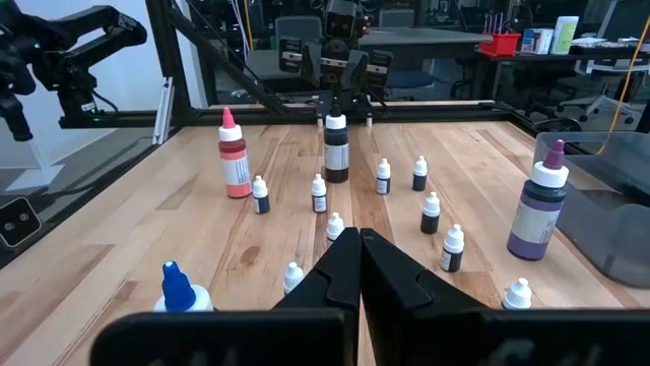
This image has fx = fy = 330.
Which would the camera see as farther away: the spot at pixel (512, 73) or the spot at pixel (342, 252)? spot at pixel (512, 73)
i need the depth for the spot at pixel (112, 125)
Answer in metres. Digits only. 0.743
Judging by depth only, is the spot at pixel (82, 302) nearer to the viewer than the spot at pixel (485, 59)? Yes
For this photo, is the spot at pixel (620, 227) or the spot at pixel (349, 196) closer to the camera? spot at pixel (620, 227)
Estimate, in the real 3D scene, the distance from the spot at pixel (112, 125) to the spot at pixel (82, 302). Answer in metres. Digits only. 0.593
